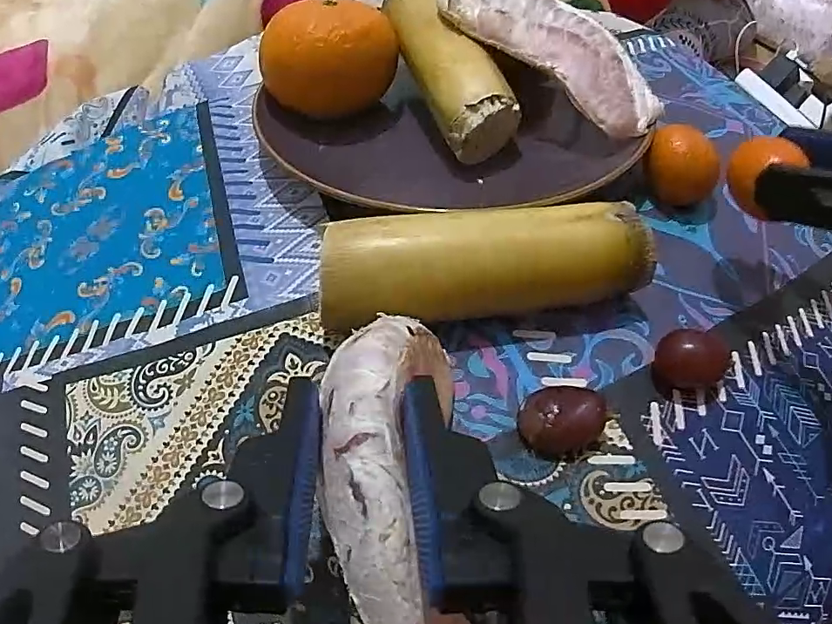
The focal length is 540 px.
Operator: Tell me how wide the loose yellow stalk is.
Robot: 34 mm
Operator: Checking: how far is the loose yellow stalk from my camera right now?
Robot: 160 mm
Operator: The pomelo wedge — depth?
Robot: 93 mm
